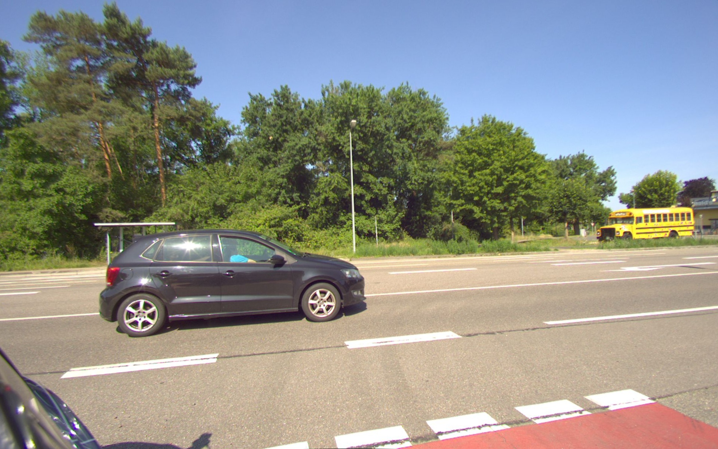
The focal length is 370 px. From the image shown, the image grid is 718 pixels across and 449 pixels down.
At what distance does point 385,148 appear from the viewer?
30.5m

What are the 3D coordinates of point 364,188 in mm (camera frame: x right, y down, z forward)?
(993, -3068, 33915)

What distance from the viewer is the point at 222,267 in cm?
531

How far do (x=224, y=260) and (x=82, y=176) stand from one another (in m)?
28.4

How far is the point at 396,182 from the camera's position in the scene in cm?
3357

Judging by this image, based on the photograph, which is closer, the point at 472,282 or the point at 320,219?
the point at 472,282

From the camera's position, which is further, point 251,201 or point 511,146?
point 251,201

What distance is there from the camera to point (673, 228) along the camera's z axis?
3119 cm

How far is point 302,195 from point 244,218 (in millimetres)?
9319

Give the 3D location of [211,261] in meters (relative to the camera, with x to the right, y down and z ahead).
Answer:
(-2.22, 0.58, 5.81)

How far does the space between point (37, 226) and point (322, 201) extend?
17800 mm

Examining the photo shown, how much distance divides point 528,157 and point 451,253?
406 inches

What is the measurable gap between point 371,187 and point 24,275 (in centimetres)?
2693

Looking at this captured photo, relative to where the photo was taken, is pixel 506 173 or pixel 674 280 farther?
pixel 506 173

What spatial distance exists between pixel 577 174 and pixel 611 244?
52.3 meters

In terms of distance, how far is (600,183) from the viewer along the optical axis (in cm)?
7398

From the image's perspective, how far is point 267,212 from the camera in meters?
25.0

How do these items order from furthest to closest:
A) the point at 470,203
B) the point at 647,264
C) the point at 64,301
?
the point at 470,203
the point at 647,264
the point at 64,301

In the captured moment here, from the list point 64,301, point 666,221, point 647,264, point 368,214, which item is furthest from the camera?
point 666,221

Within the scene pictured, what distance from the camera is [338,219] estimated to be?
3294cm

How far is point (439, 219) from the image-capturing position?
36.3 meters

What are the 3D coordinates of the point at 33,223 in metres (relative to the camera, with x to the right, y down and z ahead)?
(-17.71, 0.01, 20.67)

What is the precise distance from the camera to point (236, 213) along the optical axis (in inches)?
1001
